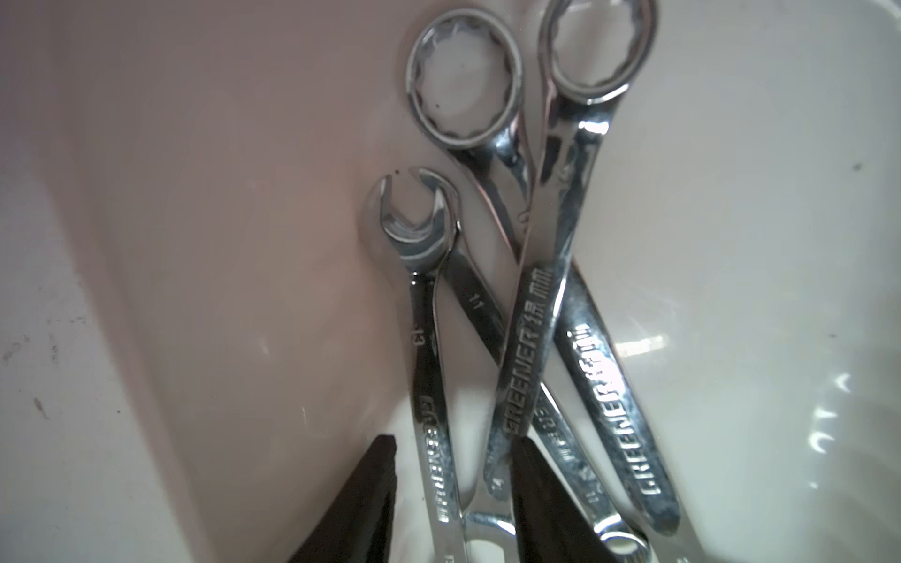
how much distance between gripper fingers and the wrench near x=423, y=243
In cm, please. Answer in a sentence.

From the fingertips, the distance to the wrench near x=423, y=243 comes to 6.1 cm.

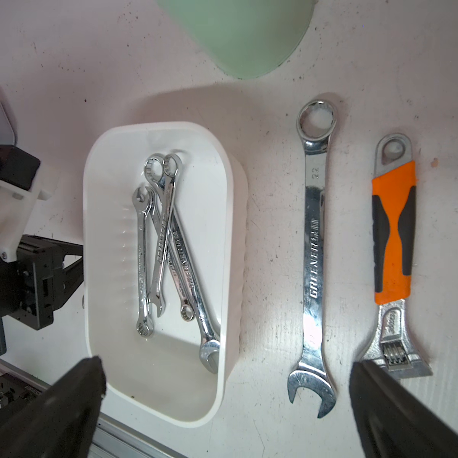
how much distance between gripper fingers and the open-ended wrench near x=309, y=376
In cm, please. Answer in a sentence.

From the fingertips, the distance to the open-ended wrench near x=309, y=376 comes to 17.4 cm.

